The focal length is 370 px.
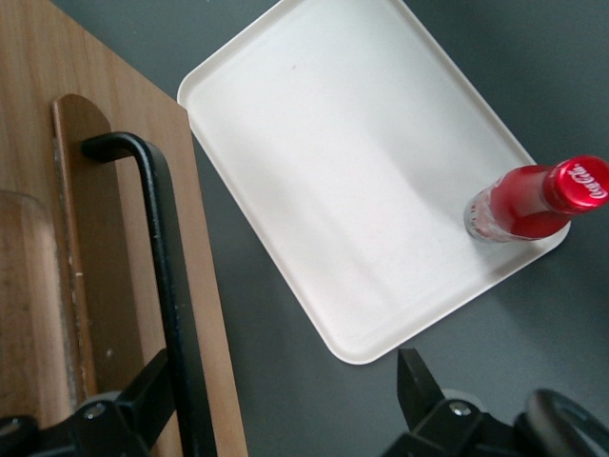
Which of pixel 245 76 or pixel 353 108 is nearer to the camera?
pixel 353 108

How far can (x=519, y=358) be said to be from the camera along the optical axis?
1.159 ft

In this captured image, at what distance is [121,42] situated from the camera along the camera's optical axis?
0.469 meters

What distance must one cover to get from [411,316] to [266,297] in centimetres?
15.7

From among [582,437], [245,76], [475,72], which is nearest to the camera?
[582,437]

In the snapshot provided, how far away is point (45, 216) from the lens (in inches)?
5.23

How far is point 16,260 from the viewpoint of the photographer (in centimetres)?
13.3

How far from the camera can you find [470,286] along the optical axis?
0.367 metres

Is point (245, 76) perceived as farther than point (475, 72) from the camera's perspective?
Yes

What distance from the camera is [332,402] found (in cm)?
38.9

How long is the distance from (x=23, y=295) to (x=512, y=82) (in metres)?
0.429

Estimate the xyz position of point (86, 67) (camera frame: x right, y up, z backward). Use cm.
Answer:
(-10.3, 7.5, -16.8)

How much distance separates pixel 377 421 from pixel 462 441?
13.18 inches

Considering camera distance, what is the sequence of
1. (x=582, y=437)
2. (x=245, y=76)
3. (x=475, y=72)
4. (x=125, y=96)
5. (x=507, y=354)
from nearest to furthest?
(x=582, y=437), (x=125, y=96), (x=507, y=354), (x=475, y=72), (x=245, y=76)

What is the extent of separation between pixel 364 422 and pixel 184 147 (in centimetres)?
32.4

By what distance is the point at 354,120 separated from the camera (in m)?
0.401

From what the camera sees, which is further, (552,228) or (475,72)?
(475,72)

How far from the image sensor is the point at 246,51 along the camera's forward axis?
432mm

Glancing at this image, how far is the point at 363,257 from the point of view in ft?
1.280

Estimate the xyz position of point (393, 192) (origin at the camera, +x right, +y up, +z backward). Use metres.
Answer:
(0.089, 0.038, -0.388)

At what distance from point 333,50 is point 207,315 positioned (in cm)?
33.1

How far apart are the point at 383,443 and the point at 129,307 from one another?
32.6 centimetres

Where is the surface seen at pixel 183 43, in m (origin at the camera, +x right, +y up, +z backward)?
(-0.156, 0.230, -0.451)
